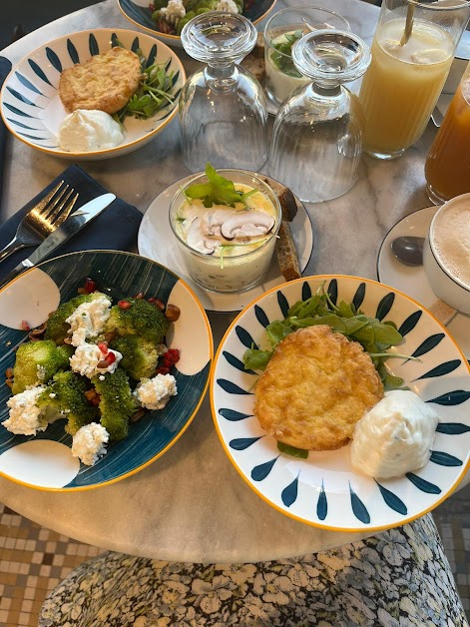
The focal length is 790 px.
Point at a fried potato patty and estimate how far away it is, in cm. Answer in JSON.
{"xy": [316, 389], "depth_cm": 56.1}
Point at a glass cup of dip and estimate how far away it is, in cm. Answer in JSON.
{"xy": [228, 233], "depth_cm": 62.7}
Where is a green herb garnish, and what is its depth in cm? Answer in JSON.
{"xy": [339, 323], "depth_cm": 58.5}
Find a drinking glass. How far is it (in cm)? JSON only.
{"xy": [321, 119], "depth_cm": 69.6}
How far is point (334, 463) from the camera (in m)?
0.546
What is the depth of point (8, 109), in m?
0.745
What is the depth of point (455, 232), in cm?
59.3
